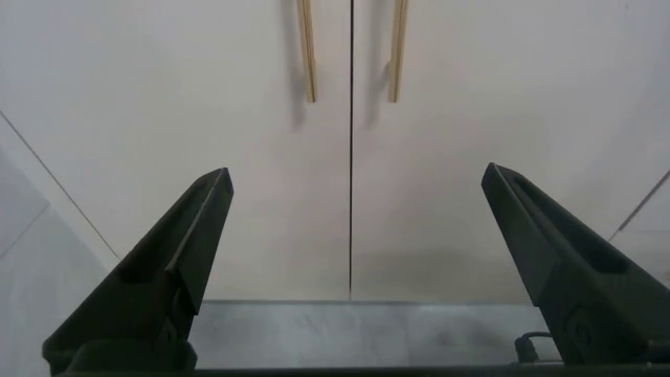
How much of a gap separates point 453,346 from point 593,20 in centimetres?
63.2

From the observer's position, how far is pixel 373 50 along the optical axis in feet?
1.000

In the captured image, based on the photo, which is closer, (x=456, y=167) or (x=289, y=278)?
(x=456, y=167)

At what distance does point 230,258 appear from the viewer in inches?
21.34

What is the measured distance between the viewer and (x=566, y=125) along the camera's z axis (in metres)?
0.360

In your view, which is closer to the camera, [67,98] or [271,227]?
[67,98]

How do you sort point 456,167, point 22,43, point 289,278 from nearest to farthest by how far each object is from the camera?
point 22,43 < point 456,167 < point 289,278

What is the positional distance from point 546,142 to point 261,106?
0.315 metres

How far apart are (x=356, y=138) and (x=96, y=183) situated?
0.327 metres

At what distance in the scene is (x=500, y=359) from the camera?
2.252ft

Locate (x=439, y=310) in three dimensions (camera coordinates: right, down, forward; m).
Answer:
(0.244, 0.269, 0.770)

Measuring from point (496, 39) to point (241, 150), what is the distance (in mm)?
276

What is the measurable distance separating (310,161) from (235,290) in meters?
0.339

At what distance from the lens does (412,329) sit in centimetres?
73.9

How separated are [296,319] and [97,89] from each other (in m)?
0.598

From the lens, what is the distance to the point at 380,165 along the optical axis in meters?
0.402

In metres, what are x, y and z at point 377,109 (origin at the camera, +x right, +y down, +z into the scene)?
(0.047, -0.084, 0.347)

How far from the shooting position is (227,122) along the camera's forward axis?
35.9 cm

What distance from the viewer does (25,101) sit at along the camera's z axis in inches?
13.46

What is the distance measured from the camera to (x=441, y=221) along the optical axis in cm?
47.5

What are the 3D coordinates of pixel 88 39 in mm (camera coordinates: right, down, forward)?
(-213, -134, 298)

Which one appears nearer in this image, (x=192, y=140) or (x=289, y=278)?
(x=192, y=140)

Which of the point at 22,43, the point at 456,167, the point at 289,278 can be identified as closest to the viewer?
the point at 22,43
